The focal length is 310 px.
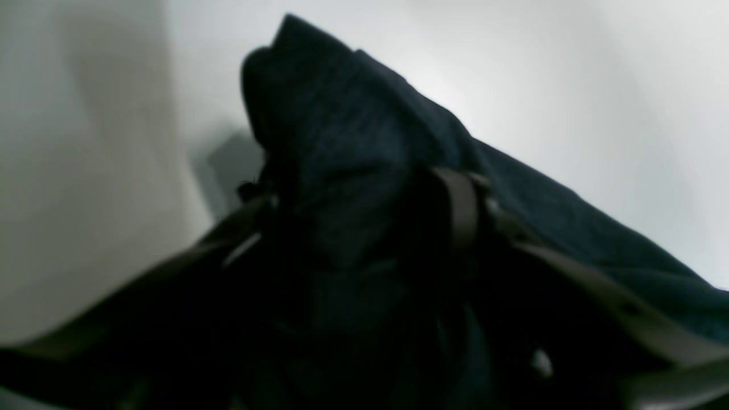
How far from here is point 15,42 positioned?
10.7 cm

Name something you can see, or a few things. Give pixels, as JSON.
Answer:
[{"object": "t-shirt", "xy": [330, 143]}]

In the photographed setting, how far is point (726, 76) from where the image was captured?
17.8cm
